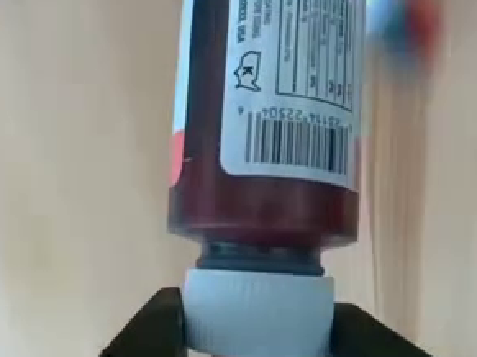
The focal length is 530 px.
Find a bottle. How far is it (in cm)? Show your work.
Location: (271, 38)
Opposite edges: (169, 208), (357, 214)
Size in pixels = √((357 − 169)² + (214 − 208)²) = 188 px
Physical size ≈ 3.3 cm
Distance = focal length × physical size ÷ size in pixels = 530 × 3.3 ÷ 188 = 9.3 cm
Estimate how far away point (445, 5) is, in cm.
18.0
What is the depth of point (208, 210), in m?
0.086
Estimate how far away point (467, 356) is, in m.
0.230
